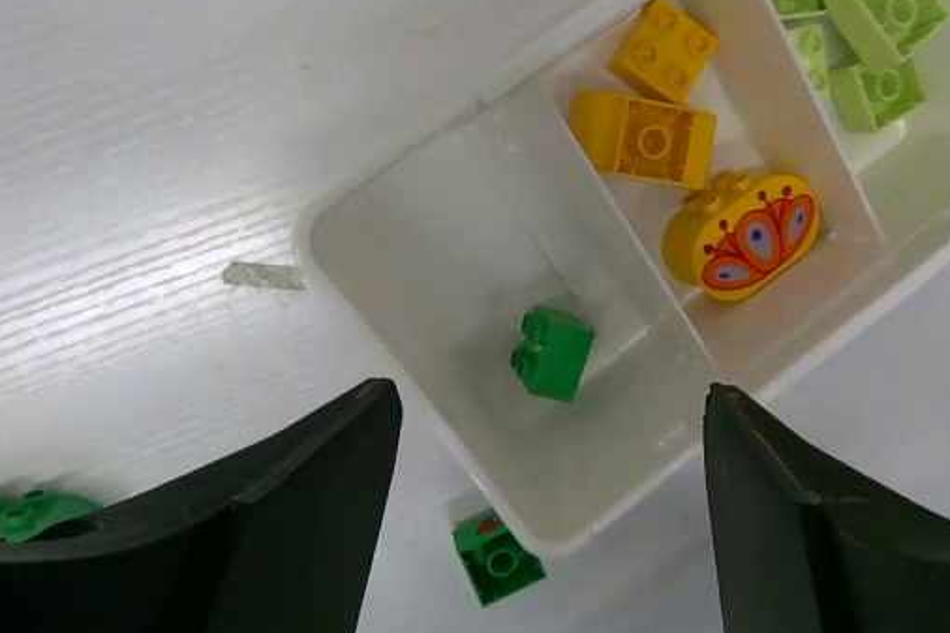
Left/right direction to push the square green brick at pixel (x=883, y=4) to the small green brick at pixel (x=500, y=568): left.
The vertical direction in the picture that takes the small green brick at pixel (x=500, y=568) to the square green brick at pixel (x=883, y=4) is up.
